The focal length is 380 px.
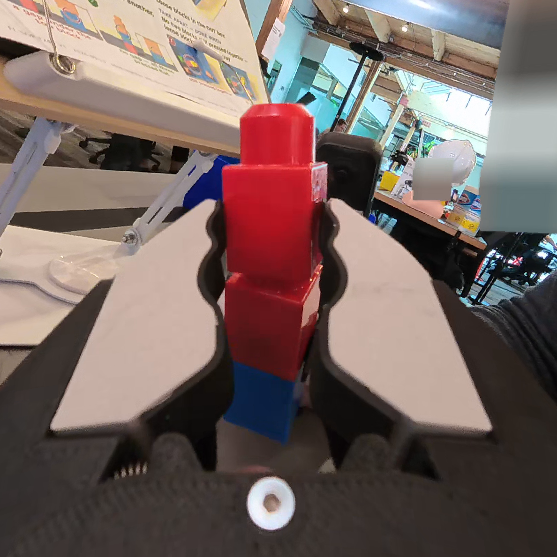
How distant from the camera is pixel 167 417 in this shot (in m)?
0.068

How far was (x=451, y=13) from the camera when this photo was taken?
3689mm

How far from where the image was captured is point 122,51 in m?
0.215

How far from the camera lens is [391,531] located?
50mm

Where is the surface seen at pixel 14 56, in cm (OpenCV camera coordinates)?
(-12.6, -10.6, 16.7)

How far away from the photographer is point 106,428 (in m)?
0.064

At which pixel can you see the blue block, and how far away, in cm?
(262, 399), 16.2 cm

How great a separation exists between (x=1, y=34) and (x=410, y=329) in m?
0.191

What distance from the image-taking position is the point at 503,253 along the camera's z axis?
13.811 ft

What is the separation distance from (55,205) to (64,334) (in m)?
0.434

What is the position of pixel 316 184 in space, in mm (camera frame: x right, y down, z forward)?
(12, -32, 123)

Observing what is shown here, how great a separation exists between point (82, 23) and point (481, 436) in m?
0.262

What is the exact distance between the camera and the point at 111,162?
245.6cm

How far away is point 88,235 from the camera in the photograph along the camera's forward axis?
408 millimetres

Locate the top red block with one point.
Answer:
(269, 219)
